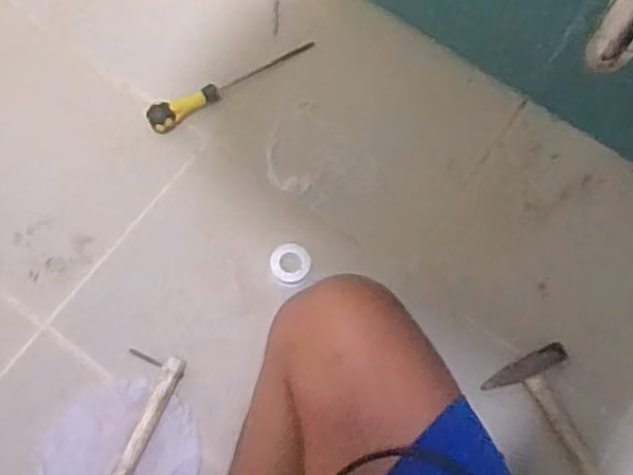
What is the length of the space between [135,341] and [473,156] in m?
0.49

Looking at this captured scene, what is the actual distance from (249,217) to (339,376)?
28.2cm

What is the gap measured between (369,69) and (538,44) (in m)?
0.23

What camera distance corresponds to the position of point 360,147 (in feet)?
2.94

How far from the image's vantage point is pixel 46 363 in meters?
0.80

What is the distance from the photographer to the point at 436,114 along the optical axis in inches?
35.95

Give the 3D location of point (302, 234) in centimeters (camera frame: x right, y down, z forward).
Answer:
(-1.8, -0.4, 84.6)

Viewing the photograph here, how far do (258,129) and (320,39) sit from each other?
169 millimetres

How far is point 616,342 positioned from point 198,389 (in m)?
0.52

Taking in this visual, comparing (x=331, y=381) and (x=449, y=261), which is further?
(x=449, y=261)

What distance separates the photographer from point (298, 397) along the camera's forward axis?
2.085 ft

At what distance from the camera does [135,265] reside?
33.16 inches

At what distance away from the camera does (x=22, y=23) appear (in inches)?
38.61

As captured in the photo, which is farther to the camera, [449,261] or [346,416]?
[449,261]

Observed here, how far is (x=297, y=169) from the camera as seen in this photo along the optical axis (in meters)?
0.88

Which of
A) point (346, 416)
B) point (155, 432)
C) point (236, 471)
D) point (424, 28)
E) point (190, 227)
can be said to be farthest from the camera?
point (424, 28)

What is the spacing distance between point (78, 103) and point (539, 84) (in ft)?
2.01

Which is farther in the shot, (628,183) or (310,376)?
(628,183)

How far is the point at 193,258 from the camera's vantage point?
0.84 meters

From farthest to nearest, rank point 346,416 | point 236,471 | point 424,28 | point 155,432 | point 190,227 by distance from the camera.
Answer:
point 424,28, point 190,227, point 155,432, point 236,471, point 346,416

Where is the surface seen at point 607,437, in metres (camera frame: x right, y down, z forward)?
(0.346, 0.238, 0.798)

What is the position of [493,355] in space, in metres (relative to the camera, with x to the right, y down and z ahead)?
(0.217, 0.145, 0.822)

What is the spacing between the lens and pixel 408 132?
0.91 m
